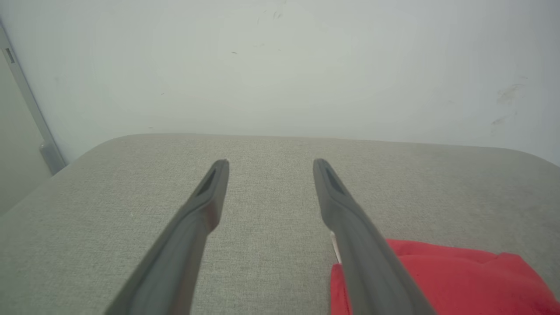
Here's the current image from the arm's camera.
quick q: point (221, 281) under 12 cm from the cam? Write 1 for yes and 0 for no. 0
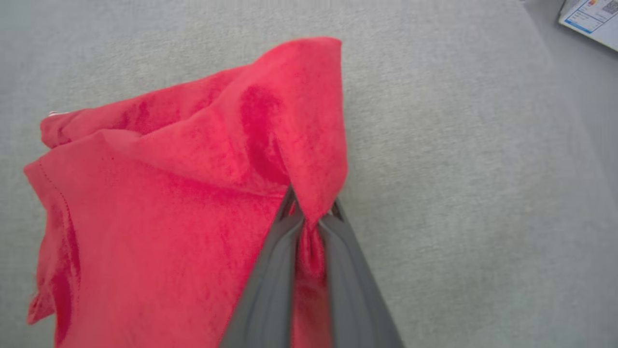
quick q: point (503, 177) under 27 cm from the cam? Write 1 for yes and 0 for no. 1
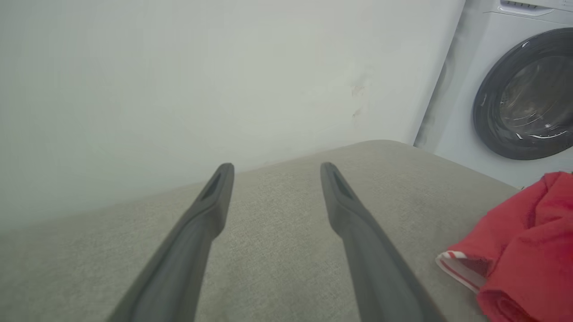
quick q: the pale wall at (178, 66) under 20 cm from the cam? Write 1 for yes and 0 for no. 0
